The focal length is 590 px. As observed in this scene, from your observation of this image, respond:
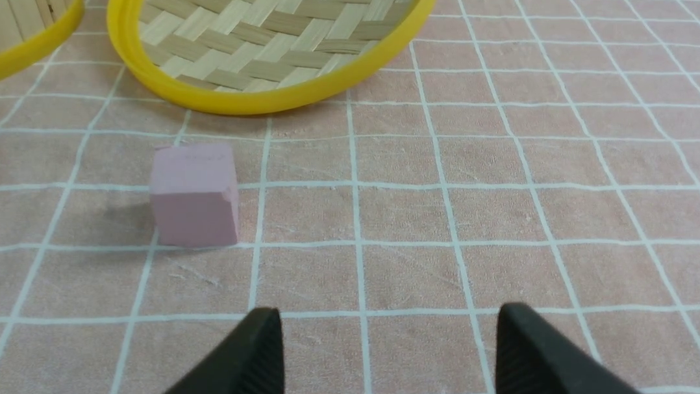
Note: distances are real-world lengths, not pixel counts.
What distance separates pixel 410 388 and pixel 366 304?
0.140 feet

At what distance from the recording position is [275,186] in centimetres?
31.1

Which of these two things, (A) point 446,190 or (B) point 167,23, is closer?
(A) point 446,190

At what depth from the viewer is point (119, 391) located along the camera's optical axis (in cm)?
22.6

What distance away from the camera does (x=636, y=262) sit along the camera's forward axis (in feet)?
0.921

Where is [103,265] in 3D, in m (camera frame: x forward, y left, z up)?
(0.270, 0.111, -0.031)

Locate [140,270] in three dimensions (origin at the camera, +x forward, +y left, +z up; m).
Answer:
(0.269, 0.094, -0.033)

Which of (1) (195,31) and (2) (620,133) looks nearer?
(2) (620,133)

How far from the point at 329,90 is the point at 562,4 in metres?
0.250

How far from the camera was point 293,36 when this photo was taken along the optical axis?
394mm

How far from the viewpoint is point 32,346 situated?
0.240 m

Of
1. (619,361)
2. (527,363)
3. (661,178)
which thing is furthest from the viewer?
(661,178)

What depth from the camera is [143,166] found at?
1.048 feet

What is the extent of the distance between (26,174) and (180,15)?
0.530ft

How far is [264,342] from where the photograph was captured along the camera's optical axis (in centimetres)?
10.1

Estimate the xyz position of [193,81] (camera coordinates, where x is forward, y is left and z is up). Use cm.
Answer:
(37.3, 9.8, 7.2)

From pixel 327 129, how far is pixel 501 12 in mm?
210

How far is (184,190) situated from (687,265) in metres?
0.238

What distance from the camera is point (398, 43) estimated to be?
0.355 meters

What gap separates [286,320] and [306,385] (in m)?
0.031

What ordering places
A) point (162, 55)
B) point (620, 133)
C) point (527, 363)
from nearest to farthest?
1. point (527, 363)
2. point (620, 133)
3. point (162, 55)

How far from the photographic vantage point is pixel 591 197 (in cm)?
31.3

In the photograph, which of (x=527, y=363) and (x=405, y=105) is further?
(x=405, y=105)
